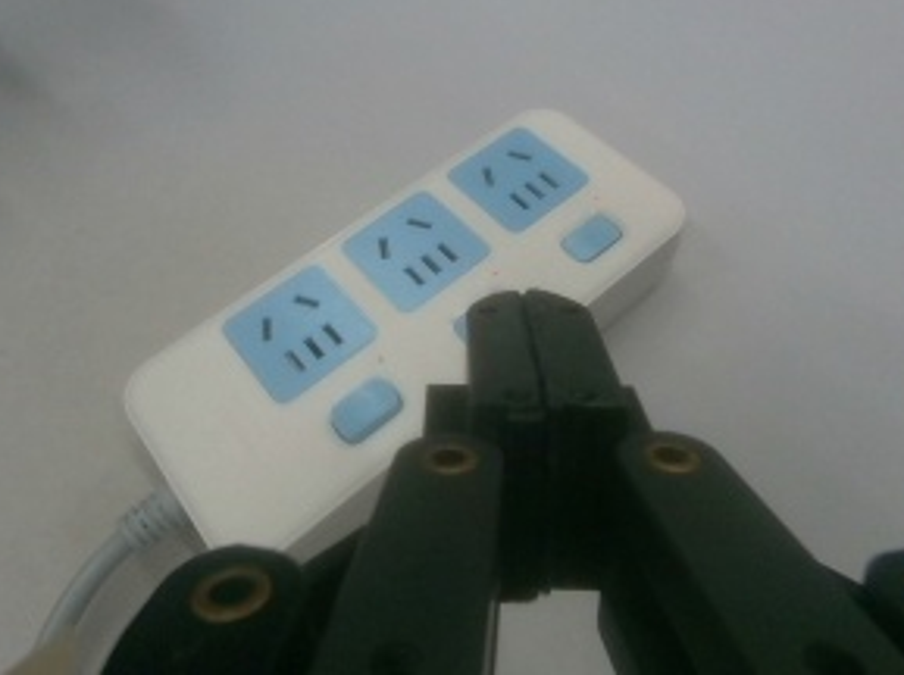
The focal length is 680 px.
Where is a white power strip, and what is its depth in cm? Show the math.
Position in the image: (276, 404)
Endpoints: (177, 493), (646, 175)
Size in the image = √((646 - 177)² + (493 - 175)²) = 567 px
Actual size ≈ 16.3 cm
Depth = focal length × actual size / size in the image = 680 × 16.3 / 567 = 19.5 cm
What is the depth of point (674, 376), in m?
0.211
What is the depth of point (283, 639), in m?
0.052
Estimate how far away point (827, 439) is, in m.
0.198
